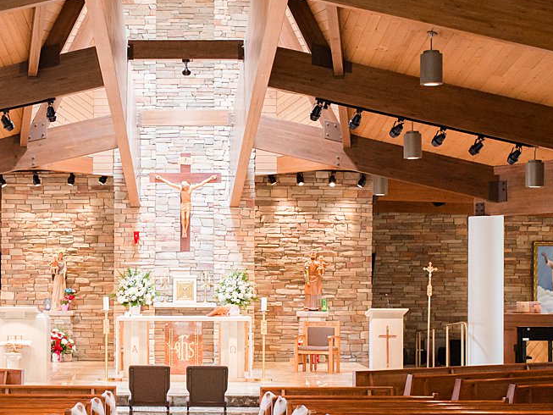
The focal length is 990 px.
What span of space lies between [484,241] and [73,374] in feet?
22.2

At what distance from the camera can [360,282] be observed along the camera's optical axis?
18344 millimetres

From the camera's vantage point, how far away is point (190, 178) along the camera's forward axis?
17.0m

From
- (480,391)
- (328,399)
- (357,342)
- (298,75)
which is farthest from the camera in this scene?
(357,342)

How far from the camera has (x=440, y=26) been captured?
8738 mm

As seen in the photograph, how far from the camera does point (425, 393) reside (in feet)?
33.6

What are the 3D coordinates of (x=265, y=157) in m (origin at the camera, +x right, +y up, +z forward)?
(-0.21, 0.87, 17.81)

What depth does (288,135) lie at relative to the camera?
50.1 feet

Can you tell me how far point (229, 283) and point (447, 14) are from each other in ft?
25.4

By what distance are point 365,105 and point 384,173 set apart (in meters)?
3.56

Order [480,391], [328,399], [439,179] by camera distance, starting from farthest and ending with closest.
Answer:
1. [439,179]
2. [480,391]
3. [328,399]

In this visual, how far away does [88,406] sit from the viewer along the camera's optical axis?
23.4 feet

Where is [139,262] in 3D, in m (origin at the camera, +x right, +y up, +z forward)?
(-2.39, -0.95, 17.18)

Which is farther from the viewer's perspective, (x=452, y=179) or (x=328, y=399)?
(x=452, y=179)

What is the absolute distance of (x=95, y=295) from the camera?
60.9 feet

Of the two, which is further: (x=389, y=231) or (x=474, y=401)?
(x=389, y=231)

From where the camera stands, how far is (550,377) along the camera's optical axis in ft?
32.9

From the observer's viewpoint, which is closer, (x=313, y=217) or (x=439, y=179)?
(x=439, y=179)

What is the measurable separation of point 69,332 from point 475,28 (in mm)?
11851

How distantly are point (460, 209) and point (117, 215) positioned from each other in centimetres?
733

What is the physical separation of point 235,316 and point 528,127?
5.37m

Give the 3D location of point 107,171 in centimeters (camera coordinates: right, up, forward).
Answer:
(-304, 65, 1782)

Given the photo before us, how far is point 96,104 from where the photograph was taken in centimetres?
1773
